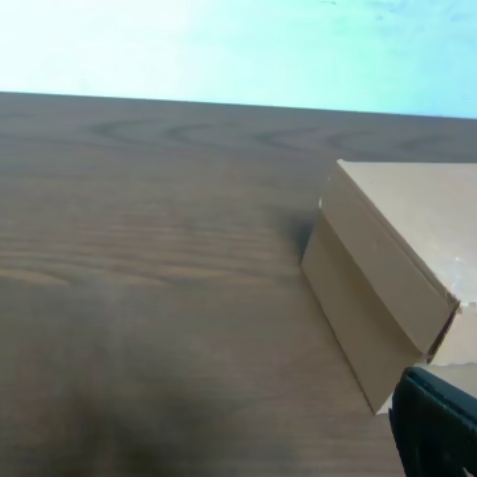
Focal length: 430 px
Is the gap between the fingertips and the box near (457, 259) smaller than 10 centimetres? No
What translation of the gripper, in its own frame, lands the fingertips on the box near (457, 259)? Right by 13.7 centimetres, down by 3.3 centimetres, forward by 12.2 centimetres
